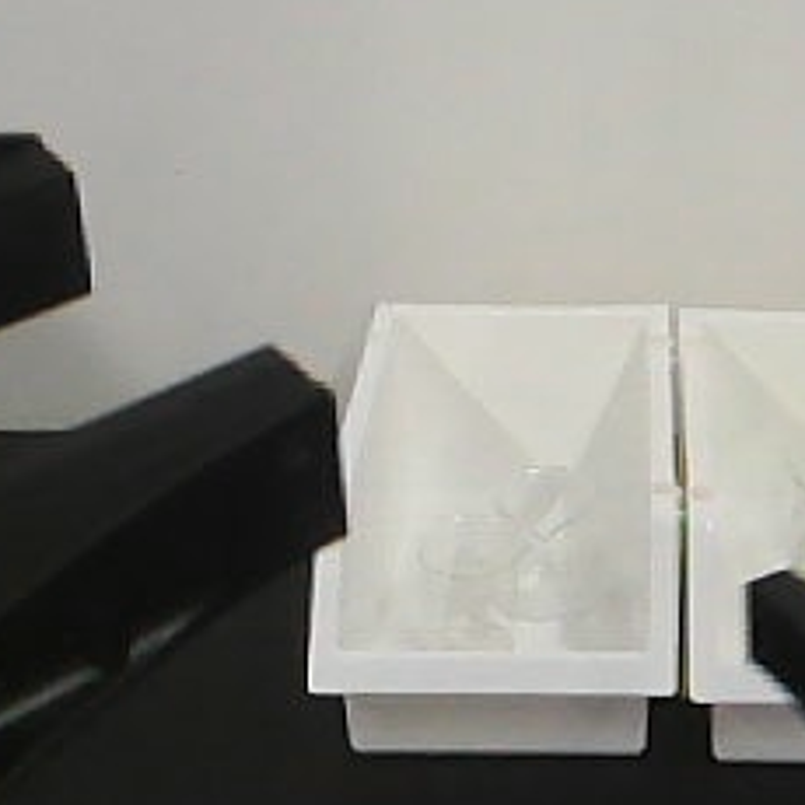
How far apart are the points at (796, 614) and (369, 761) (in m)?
0.470
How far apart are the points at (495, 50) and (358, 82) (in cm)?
7.5
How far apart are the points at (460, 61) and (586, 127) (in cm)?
7.6
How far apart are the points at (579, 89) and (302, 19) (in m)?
0.149
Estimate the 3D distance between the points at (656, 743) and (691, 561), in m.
0.381
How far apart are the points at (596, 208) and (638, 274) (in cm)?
4.6
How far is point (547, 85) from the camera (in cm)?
91.7
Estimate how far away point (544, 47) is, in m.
0.907
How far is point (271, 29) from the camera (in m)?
0.899
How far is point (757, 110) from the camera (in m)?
0.920
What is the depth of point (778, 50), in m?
0.906
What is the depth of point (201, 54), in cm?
90.5
